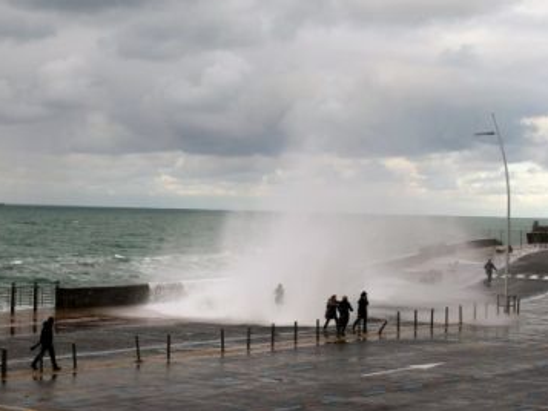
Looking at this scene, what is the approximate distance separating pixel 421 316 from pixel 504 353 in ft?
40.5

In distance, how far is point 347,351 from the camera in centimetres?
3216

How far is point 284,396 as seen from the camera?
23.2 metres

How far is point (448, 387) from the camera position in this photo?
25333mm

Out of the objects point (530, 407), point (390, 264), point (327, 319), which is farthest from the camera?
point (390, 264)

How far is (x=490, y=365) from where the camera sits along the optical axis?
97.6ft

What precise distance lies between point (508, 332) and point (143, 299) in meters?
16.8

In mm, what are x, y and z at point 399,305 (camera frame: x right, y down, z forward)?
(6032, 4854, 50264)

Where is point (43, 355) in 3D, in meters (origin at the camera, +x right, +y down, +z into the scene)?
(-6.30, 4.10, 27.78)

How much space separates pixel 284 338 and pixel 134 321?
23.9ft

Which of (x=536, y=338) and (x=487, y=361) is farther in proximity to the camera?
(x=536, y=338)

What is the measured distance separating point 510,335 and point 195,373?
1596cm

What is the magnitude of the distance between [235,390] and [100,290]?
22.1 m

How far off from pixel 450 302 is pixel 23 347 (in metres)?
27.7

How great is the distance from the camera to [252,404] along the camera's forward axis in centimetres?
2208

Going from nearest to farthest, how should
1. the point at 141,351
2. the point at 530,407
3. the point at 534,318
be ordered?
the point at 530,407 → the point at 141,351 → the point at 534,318

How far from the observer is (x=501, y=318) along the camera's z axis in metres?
45.0

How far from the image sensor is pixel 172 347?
3196 cm

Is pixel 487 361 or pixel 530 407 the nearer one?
pixel 530 407

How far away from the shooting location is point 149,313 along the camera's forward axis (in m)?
43.3

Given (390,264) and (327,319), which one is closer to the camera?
(327,319)

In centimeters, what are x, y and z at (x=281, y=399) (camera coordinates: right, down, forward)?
(17, 429, 2278)

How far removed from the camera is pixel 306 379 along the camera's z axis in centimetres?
2597
